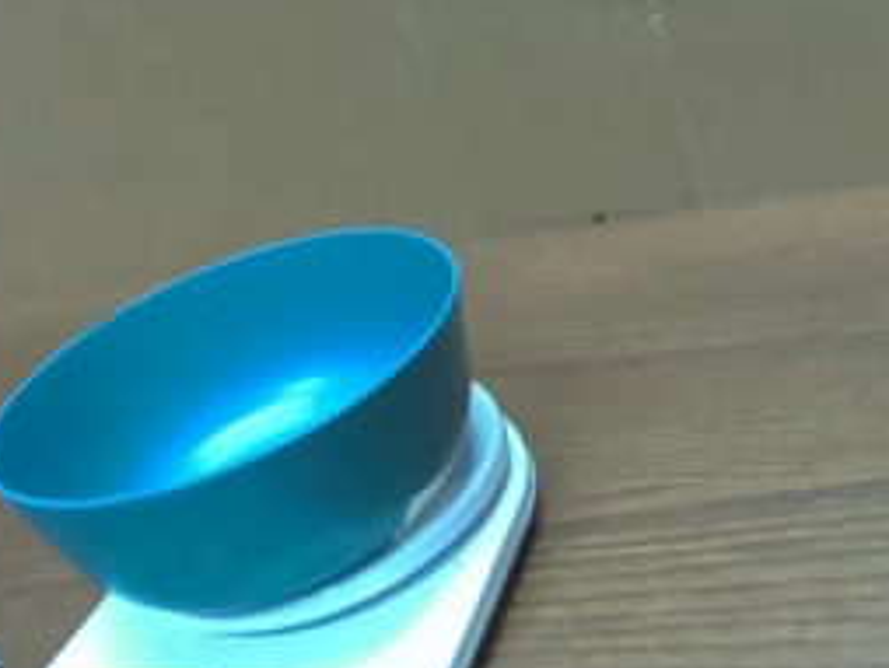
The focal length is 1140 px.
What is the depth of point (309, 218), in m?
0.730
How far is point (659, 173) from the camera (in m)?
0.644
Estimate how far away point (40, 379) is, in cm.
41.2
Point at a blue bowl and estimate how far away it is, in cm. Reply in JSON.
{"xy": [138, 424], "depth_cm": 44.0}
